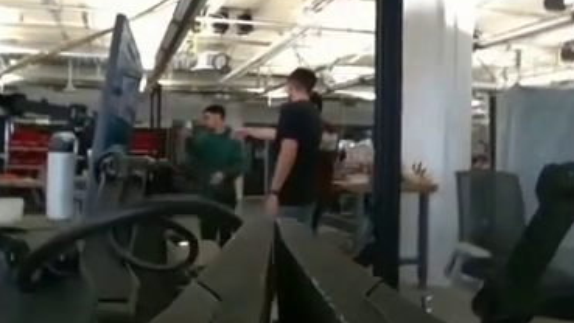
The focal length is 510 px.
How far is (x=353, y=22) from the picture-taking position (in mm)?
5104

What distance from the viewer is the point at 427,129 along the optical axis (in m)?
4.380

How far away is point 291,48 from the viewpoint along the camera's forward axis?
5.261 m

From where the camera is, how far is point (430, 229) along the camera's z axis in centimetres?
409.1

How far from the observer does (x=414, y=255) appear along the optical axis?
405.9 centimetres

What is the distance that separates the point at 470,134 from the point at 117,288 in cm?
441.2

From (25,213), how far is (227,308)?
1565mm

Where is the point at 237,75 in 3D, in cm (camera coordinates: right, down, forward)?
(-53.1, -90.5, 526.1)

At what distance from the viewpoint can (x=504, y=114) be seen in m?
3.811

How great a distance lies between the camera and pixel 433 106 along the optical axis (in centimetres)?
437.9

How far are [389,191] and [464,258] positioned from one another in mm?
2604

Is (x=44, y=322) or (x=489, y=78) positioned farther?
(x=489, y=78)

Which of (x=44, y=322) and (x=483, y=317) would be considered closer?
(x=44, y=322)

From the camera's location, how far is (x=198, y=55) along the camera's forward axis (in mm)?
5279

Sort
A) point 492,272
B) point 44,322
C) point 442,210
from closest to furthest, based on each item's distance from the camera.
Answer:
point 44,322
point 492,272
point 442,210

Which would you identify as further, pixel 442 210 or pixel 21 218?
pixel 442 210

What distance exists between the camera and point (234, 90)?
5.247 meters

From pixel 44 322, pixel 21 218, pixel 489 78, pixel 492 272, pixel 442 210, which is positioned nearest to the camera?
pixel 44 322

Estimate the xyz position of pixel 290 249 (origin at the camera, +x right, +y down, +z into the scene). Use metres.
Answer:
(0.000, 0.015, 0.089)

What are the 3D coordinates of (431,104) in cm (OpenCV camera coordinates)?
(119.7, -47.8, 439.3)

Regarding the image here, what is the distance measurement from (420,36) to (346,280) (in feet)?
15.507

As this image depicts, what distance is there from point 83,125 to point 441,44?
3757mm

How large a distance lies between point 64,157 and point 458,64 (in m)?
3.793
